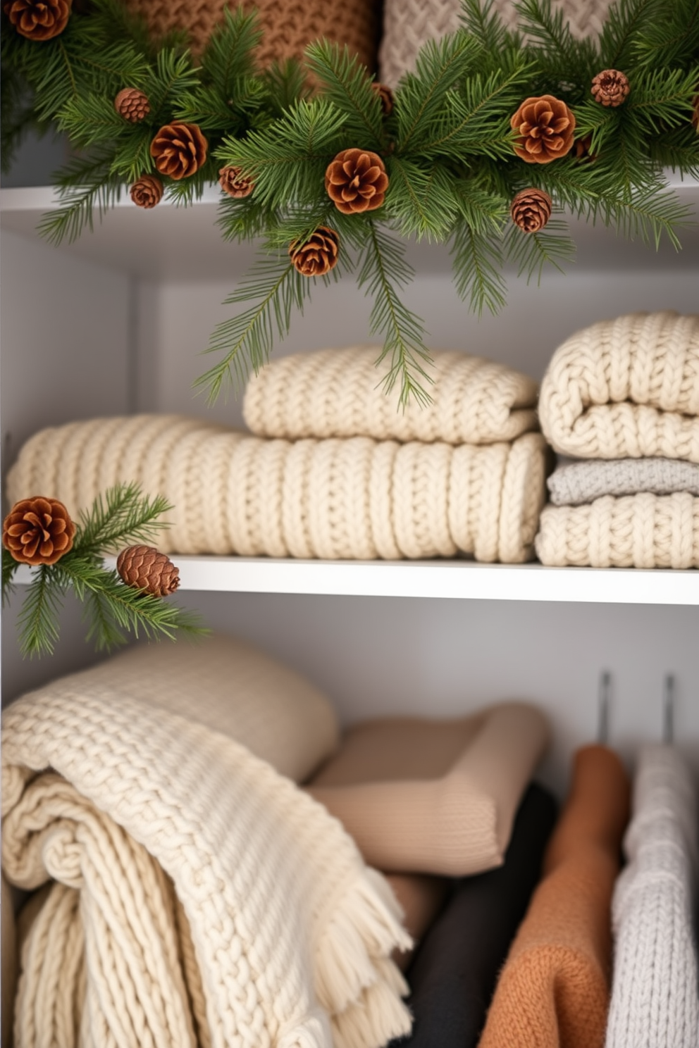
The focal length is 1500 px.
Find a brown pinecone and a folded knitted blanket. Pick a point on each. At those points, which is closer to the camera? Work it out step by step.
Brown pinecone: pixel (543, 129), depth: about 102.7 cm
Folded knitted blanket: pixel (301, 491), depth: about 119.2 cm
Comparison: 102.7 < 119.2
Closer to the camera: brown pinecone
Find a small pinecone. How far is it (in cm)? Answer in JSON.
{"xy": [356, 180], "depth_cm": 102.9}
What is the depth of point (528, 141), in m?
1.03
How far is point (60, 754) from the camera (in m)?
1.11
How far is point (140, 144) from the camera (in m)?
1.09
